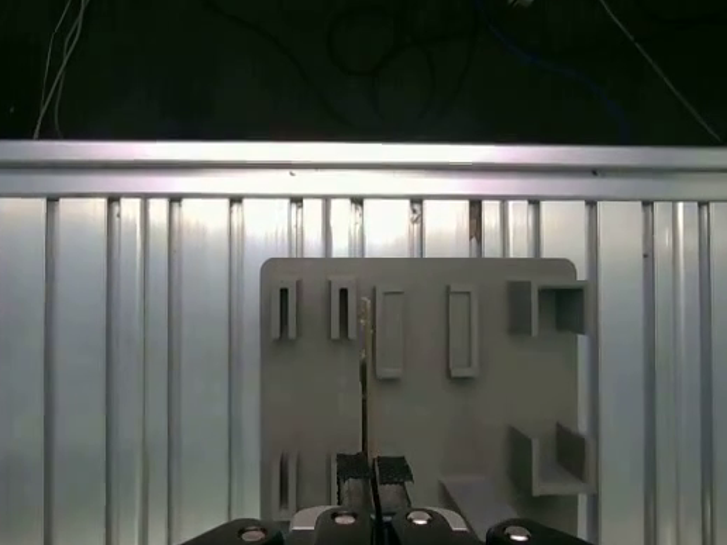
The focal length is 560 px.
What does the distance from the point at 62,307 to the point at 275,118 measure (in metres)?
0.910

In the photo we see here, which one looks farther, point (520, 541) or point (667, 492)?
point (667, 492)

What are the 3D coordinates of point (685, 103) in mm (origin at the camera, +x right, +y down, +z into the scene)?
(726, -382, 1283)

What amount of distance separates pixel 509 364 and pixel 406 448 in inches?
3.41

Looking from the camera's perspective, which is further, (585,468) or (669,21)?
(669,21)

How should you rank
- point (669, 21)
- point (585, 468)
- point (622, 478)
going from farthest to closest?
point (669, 21) → point (622, 478) → point (585, 468)

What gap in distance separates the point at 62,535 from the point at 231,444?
0.124 metres

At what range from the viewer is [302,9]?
1201 millimetres

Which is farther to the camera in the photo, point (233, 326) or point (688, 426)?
point (688, 426)

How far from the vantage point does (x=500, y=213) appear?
0.382 meters

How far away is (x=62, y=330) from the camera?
1.155 ft

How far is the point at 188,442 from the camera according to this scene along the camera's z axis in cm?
35.9

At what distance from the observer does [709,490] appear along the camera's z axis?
1.279 feet

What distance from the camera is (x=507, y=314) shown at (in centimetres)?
37.0

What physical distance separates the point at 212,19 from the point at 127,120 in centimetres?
28.6

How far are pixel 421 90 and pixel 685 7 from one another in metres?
0.640

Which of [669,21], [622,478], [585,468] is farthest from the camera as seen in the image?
[669,21]

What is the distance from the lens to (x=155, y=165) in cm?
36.2

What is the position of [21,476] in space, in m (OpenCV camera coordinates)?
(-0.221, 0.133, 0.349)

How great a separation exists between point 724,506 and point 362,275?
29.3 centimetres

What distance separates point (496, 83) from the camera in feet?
4.064

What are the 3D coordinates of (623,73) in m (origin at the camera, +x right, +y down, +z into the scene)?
(0.582, -0.446, 1.268)

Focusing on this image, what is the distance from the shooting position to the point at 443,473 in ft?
1.200
